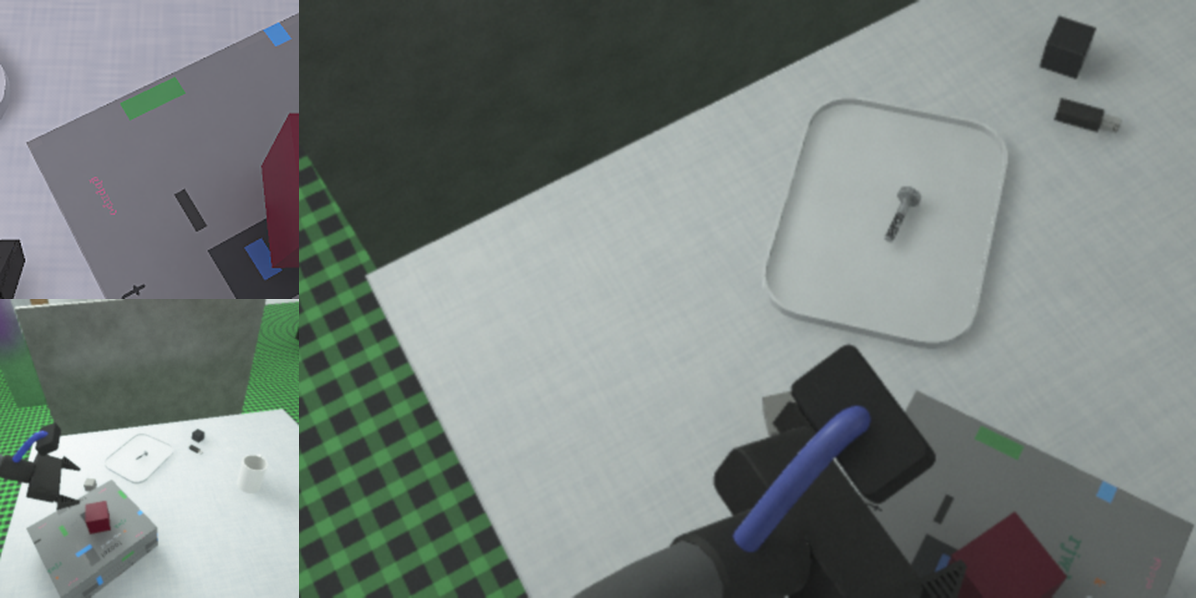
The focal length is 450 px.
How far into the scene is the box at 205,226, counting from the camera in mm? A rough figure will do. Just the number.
200
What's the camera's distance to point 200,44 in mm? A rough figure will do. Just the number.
345
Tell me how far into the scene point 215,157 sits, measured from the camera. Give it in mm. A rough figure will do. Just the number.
215
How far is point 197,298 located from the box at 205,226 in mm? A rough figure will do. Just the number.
32
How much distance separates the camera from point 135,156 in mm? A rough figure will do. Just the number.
216
